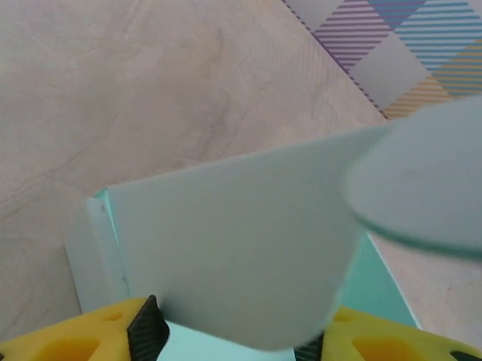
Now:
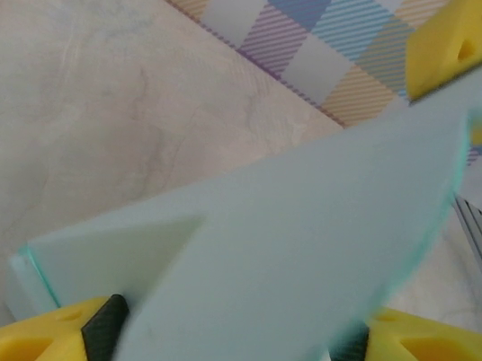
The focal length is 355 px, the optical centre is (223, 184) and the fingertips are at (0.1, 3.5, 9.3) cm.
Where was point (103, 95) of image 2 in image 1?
[181, 46]
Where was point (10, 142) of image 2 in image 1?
[88, 70]
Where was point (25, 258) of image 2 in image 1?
[101, 202]
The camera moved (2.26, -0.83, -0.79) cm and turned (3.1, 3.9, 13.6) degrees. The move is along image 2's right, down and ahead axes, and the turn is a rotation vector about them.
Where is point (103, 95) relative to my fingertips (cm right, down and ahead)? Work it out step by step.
In image 1: (181, 46)
Lens distortion: small
With the camera's turn undone = (181, 46) rotated by (-3.1, -3.9, -13.6) degrees = (128, 82)
Parallax in x = 128 - 103 = 25 px
Pixels from centre = 128 - 223 = -95 px
Depth = (focal length * move right - pixels from centre * move ahead) / parallax = (355 * 2.26 - (-95) * (-0.79)) / 25 = (802.3 - 75.05) / 25 = 727.25 / 25 = 29.1 cm
Right of the camera = (x - centre x) * depth / focal length = (103 - 223) * 29.1 / 355 = -9.8 cm
Down from the camera = (y - centre y) * depth / focal length = (95 - 184) * 29.1 / 355 = -7.3 cm
Offset = (right, down, depth) - fingertips = (-9.8, -7.3, 29.1) - (0.1, 3.5, 9.3) = (-9.9, -10.8, 19.8) cm
Would closing now pinch that exact spot? no
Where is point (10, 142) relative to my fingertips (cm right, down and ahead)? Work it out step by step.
In image 1: (88, 70)
Lens distortion: small
With the camera's turn undone = (88, 70) rotated by (-3.1, -3.9, -13.6) degrees = (40, 126)
Parallax in x = 40 - 10 = 30 px
Pixels from centre = 40 - 223 = -183 px
Depth = (focal length * move right - pixels from centre * move ahead) / parallax = (355 * 2.26 - (-183) * (-0.79)) / 30 = (802.3 - 144.57) / 30 = 657.73 / 30 = 21.9 cm
Right of the camera ≈ -13.3 cm
Down from the camera ≈ -2.6 cm
Offset = (right, down, depth) - fingertips = (-13.3, -2.6, 21.9) - (0.1, 3.5, 9.3) = (-13.4, -6.1, 12.6) cm
Would closing now pinch that exact spot? no
